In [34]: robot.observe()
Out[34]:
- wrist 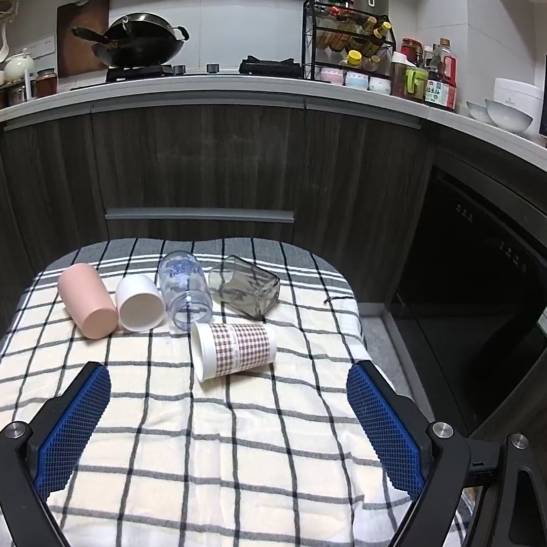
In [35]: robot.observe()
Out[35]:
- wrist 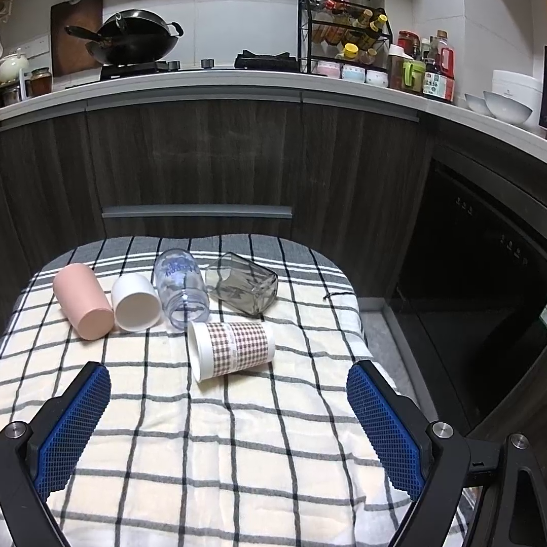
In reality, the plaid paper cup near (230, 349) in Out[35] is 59 millimetres wide.
